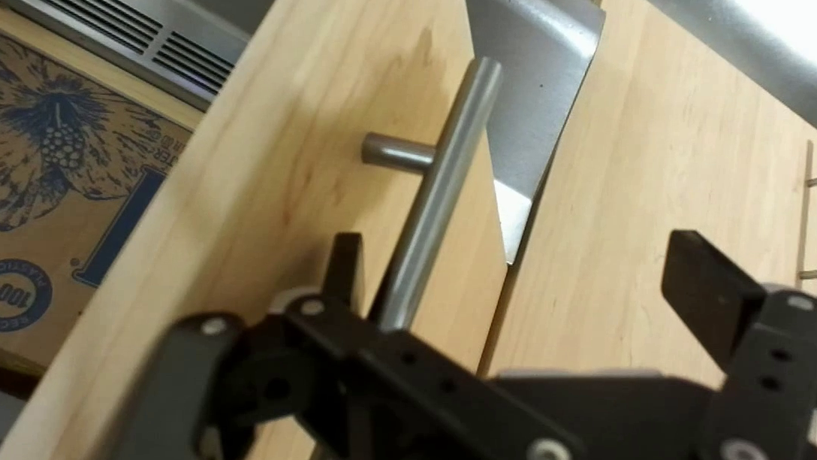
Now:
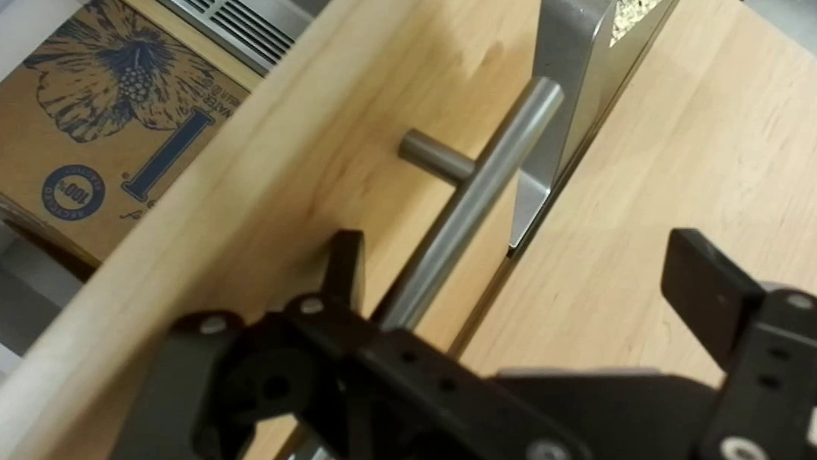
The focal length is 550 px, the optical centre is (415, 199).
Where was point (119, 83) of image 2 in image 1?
[41, 148]
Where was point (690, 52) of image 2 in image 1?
[618, 52]
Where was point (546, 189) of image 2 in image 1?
[526, 200]
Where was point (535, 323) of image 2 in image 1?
[542, 334]
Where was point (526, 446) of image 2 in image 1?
on the gripper
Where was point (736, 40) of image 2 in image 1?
[650, 38]
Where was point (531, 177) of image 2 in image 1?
[513, 192]
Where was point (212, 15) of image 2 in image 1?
[153, 55]
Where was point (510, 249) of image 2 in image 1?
[509, 266]
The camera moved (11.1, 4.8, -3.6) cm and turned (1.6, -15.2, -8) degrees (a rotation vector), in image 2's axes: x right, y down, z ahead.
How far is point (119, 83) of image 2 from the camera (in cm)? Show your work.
In image 1: (41, 148)
Lens distortion: small
With the camera's turn undone = (41, 148) rotated by (-1.6, 15.2, 8) degrees = (234, 133)
Parallax in x = 234 - 119 = 115 px
Pixels from centre = 234 - 415 = -181 px
Depth = (focal length * move right - pixels from centre * move ahead) / parallax = (550 * 11.1 - (-181) * (-3.6)) / 115 = (6105 - 651.6) / 115 = 5453.4 / 115 = 47.4 cm
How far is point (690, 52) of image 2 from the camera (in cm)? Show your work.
In image 1: (618, 52)
Lens distortion: small
With the camera's turn undone = (618, 52) rotated by (-1.6, 15.2, 8) degrees = (826, 92)
Parallax in x = 826 - 690 = 136 px
Pixels from centre = 826 - 415 = 411 px
Depth = (focal length * move right - pixels from centre * move ahead) / parallax = (550 * 11.1 - 411 * (-3.6)) / 136 = (6105 - (-1479.6)) / 136 = 7584.6 / 136 = 55.8 cm
